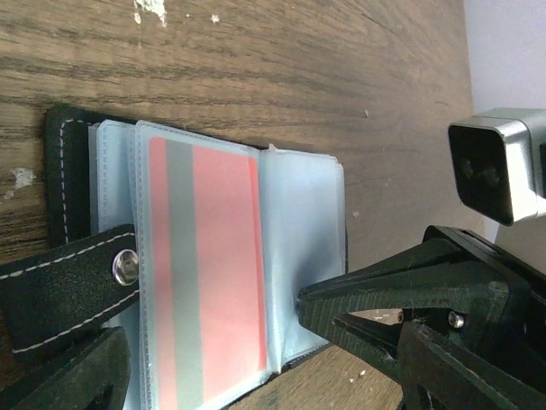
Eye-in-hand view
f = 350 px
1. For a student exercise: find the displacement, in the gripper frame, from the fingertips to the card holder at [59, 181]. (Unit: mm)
54 mm left, 41 mm up and 17 mm forward in the gripper frame.
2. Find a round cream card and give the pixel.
This photo doesn't show any round cream card.
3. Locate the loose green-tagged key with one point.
This photo doesn't show any loose green-tagged key.
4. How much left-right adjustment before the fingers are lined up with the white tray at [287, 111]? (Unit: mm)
No white tray in view, so I can't say.
